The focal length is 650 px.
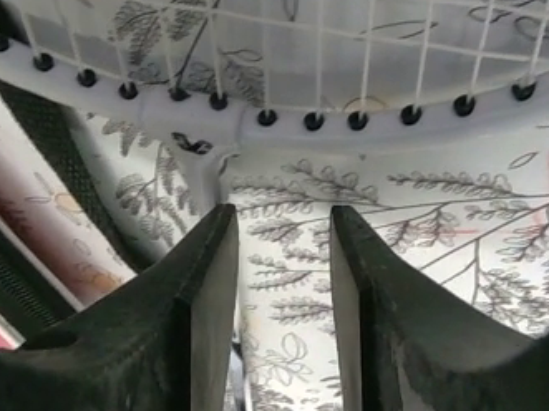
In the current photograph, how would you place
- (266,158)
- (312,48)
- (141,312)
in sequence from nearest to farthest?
(141,312) → (312,48) → (266,158)

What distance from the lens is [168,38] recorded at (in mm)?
123

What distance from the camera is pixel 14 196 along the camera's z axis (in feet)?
0.627

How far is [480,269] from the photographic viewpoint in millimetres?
160

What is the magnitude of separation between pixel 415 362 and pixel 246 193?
0.097 m

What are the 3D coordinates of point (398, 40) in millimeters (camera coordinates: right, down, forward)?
(21, -28, 109)

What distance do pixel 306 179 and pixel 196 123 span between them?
1.25 inches

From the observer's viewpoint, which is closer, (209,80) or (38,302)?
(209,80)

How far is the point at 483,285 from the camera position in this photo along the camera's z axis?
6.50 inches

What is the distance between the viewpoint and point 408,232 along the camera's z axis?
155mm

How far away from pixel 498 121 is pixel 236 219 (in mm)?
66

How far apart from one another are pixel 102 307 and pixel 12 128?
88mm

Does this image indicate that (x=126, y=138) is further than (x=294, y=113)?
Yes

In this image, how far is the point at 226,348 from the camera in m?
0.125

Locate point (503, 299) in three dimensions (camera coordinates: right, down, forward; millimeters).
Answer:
(59, 24, 168)

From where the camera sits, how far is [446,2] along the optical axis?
0.329 ft

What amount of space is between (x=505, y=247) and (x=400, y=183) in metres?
0.031

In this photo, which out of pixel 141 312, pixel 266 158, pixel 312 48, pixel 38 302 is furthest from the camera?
pixel 38 302

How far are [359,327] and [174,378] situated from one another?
2.8 centimetres

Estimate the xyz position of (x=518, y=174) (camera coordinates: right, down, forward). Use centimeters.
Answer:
(4.9, -0.6, 12.9)

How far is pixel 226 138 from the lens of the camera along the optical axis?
128 mm

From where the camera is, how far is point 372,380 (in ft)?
0.265
